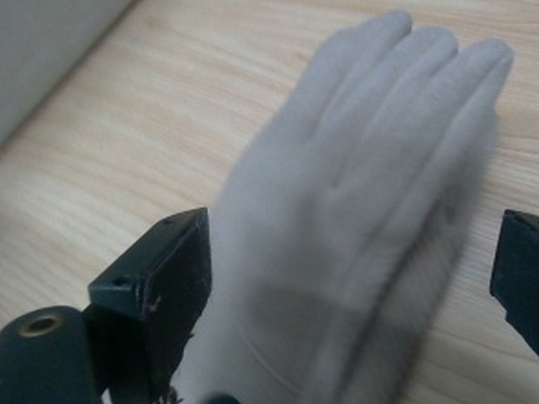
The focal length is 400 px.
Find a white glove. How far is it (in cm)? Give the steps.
Pixel: (341, 213)
Endpoints: (220, 201), (448, 274)
Size in pixels = sqrt((448 - 220)^2 + (274 - 201)^2) = 239 px
Physical size ≈ 10.1 cm
Distance from the camera = focal length * physical size / size in pixels = 400 * 10.1 / 239 = 16.9 cm
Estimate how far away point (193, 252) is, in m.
0.089
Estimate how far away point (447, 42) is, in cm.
17.9
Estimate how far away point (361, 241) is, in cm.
14.6
